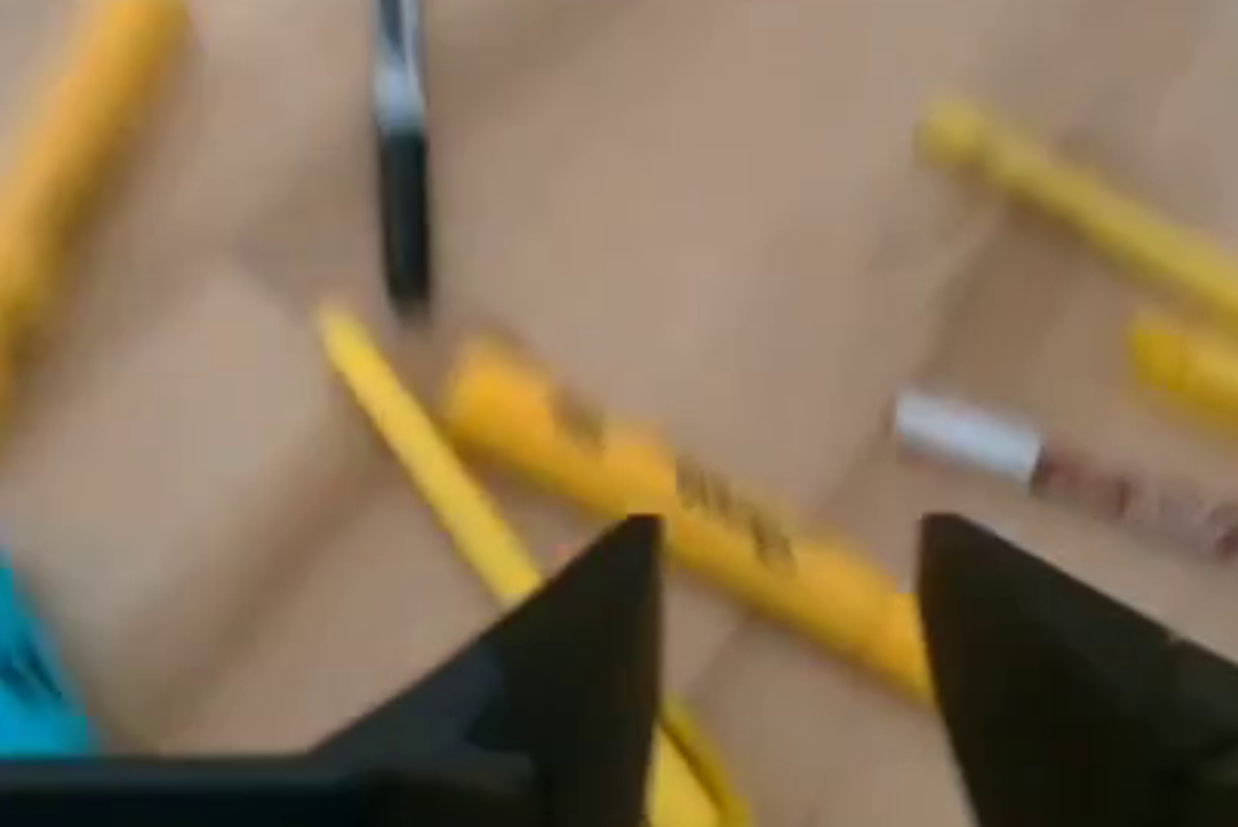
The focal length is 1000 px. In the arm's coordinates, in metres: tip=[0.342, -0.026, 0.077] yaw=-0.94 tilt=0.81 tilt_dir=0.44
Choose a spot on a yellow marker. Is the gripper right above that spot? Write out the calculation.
Yellow marker: pixel (806, 582)
Spot straight below the gripper: (677, 692)
Offset right in the image ≈ 0.022 m
Offset up in the image ≈ 0.018 m
Image right, in the arm's axes = (cos(yaw), sin(yaw)) = (cos(-0.94), sin(-0.94)) = (0.590, -0.808)
Image up, in the arm's axes = (-sin(yaw), cos(yaw)) = (0.808, 0.590)
Move = offset right × image right + offset up × image up = 0.022 × (0.590, -0.808) + 0.018 × (0.808, 0.590) = (0.028, -0.007) m
Goal = tip + move = (0.342, -0.026) + (0.028, -0.007) = (0.370, -0.033) m
Length of the move = √(0.028² + (-0.007)²) = 0.029 m
Lined up (within 0.02 m)? 0.029 ≥ 0.02, so no
